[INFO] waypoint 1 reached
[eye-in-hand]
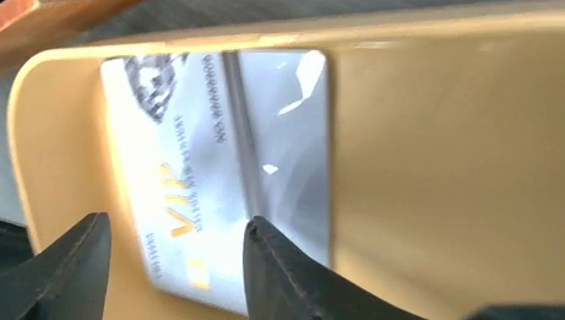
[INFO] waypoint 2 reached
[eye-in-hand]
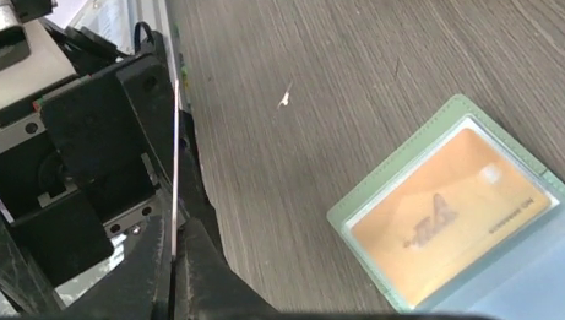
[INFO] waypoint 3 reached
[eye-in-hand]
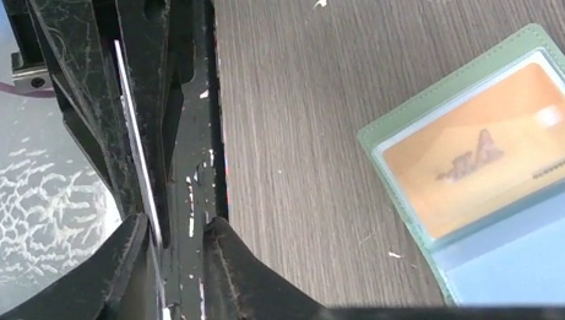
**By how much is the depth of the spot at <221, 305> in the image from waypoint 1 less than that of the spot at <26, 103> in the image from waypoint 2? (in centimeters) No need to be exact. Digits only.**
5

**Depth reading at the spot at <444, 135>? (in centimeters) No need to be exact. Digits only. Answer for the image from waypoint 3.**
29

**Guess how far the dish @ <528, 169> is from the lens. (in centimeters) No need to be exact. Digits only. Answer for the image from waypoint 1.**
13

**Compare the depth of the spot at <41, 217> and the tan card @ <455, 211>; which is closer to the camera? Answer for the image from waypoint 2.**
spot at <41, 217>

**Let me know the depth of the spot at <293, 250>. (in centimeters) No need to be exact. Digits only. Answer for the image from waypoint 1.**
12

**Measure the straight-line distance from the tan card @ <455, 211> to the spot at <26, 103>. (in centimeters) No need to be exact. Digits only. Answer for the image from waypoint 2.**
22

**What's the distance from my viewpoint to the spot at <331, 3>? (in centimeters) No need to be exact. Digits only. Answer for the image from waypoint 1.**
14

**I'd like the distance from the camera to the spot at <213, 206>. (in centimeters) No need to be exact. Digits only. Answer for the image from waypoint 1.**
16

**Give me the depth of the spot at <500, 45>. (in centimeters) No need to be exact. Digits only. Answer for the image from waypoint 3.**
29

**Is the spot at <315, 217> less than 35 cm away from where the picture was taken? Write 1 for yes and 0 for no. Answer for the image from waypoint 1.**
1

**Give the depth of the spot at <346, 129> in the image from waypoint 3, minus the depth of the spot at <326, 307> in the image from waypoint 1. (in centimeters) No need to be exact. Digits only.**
27

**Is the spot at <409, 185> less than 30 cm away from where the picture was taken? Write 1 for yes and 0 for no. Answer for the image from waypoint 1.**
1

